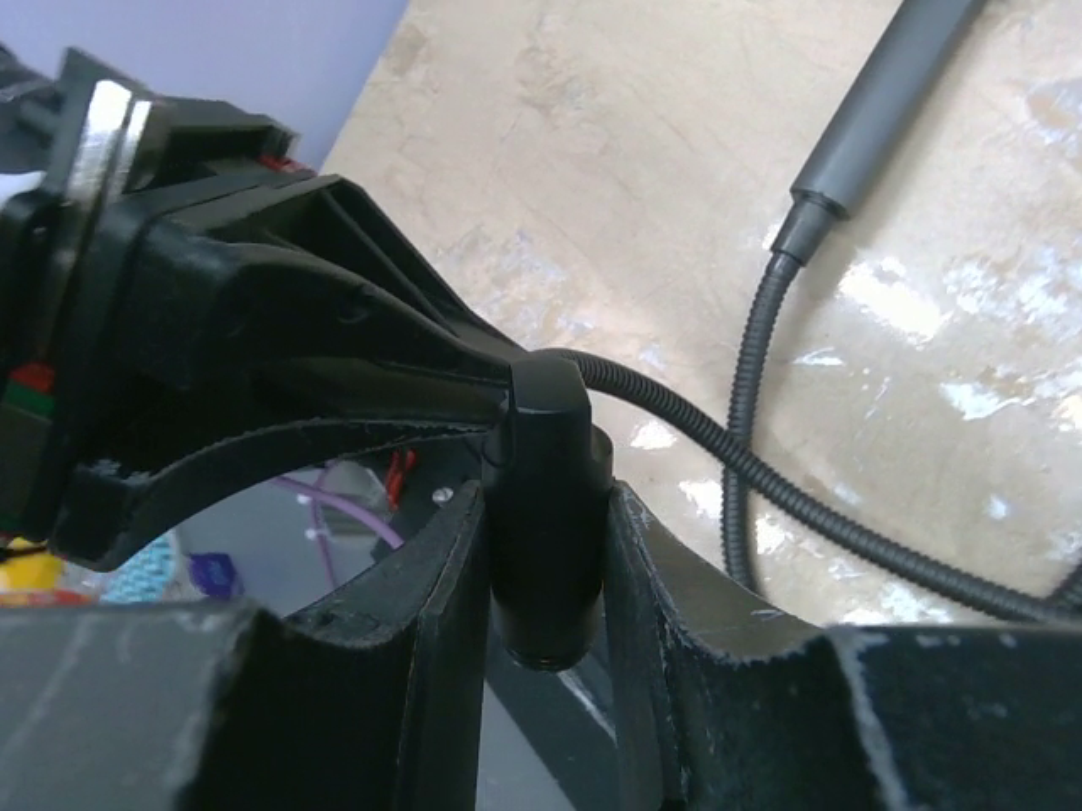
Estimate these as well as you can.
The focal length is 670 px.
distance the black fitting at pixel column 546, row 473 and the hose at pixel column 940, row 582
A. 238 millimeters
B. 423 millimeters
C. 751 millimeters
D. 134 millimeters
A

